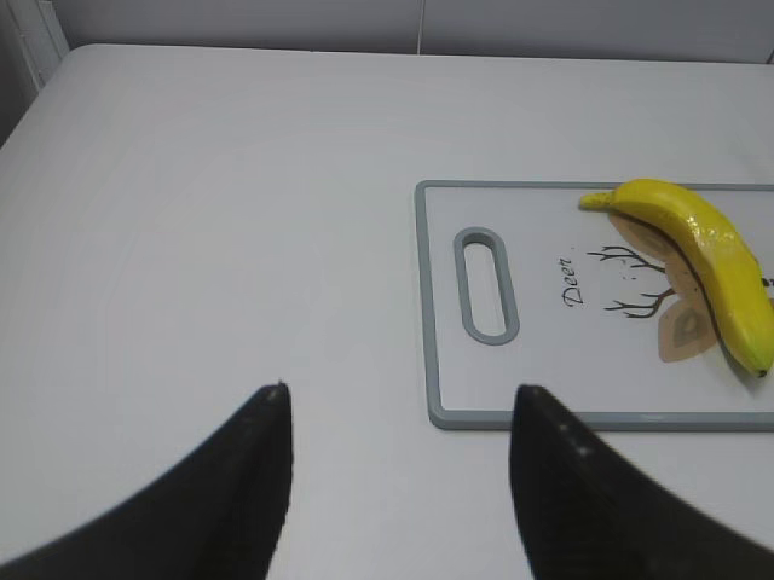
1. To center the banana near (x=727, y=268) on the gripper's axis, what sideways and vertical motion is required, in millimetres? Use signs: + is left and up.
(-233, -72)
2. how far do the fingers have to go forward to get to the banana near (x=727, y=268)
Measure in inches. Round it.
12
